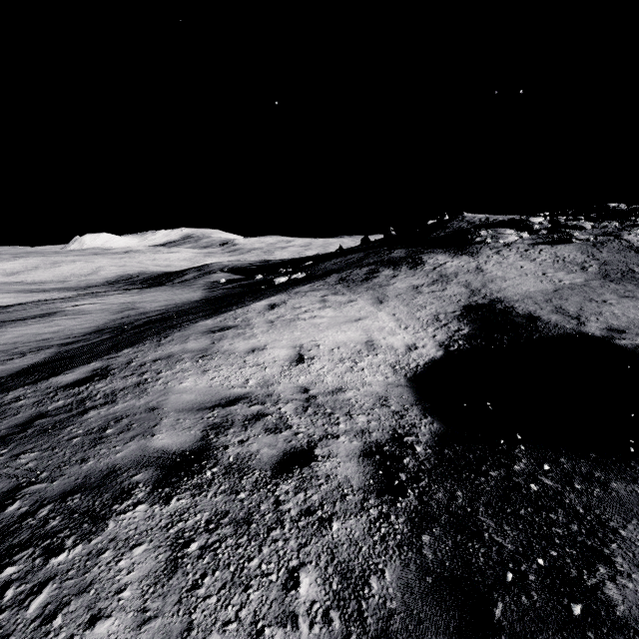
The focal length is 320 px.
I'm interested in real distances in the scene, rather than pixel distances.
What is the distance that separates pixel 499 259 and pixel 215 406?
17.6 metres

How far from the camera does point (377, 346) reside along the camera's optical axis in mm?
8352

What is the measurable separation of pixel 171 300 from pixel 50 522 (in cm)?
1799

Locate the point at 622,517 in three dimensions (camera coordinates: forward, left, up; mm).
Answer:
(2551, -2419, -1582)

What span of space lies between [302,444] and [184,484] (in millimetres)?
1392

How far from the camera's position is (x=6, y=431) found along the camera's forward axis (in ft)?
14.4

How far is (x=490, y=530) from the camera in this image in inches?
101

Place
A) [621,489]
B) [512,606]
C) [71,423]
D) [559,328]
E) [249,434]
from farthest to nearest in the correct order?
[559,328], [71,423], [249,434], [621,489], [512,606]

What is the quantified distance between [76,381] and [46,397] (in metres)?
0.57

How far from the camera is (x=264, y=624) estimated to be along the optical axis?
6.08 ft

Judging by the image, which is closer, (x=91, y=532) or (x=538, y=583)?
(x=538, y=583)

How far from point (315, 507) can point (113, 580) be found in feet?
4.95

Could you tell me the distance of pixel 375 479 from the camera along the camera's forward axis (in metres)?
3.32

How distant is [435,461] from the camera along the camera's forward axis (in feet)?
12.3

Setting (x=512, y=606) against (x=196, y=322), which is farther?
(x=196, y=322)

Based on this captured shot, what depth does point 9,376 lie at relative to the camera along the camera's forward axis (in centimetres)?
709

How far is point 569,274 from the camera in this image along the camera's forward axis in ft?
47.0

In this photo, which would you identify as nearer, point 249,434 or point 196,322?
point 249,434

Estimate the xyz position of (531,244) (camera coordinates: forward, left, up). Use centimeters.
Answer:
(1962, -1303, 463)

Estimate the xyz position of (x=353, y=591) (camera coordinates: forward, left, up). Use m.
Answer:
(2.09, -0.23, -1.78)

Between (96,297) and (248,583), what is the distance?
24223 millimetres

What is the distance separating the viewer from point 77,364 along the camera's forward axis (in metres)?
6.94

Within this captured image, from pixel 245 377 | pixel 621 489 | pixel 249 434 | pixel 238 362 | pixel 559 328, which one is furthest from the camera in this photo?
pixel 559 328
